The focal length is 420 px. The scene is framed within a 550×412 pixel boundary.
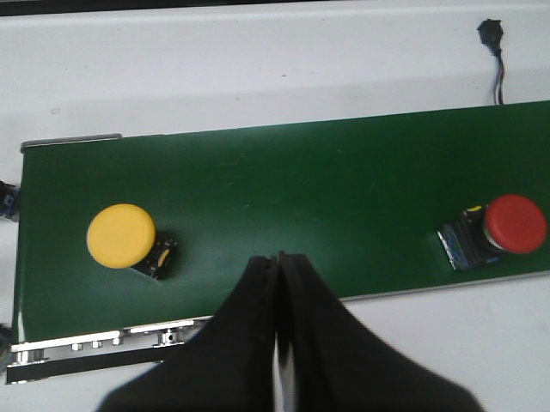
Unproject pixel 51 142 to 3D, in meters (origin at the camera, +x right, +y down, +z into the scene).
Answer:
(-0.177, -0.035, 0.335)

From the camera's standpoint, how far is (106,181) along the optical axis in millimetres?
329

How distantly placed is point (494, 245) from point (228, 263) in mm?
188

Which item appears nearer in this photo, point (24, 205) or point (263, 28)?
point (24, 205)

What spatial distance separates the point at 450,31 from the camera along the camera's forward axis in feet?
1.565

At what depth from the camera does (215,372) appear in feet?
0.212

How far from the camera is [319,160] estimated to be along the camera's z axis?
0.345 m

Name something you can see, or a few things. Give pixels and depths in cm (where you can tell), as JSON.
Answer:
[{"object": "thin wire", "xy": [491, 44]}, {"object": "green belt", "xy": [284, 215], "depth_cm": 33.0}]

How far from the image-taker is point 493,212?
28.3 centimetres

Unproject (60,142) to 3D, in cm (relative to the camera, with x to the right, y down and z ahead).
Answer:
(-17.0, -3.5, 33.5)

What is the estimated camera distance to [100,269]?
1.015 ft

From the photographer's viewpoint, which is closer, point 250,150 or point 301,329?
point 301,329

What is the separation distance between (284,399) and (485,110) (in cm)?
34.1

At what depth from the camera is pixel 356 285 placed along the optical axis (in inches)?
12.47

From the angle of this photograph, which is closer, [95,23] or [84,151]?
[84,151]

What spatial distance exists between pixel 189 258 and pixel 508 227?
22.2cm

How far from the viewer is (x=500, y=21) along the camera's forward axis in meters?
0.468

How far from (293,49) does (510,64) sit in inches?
9.44
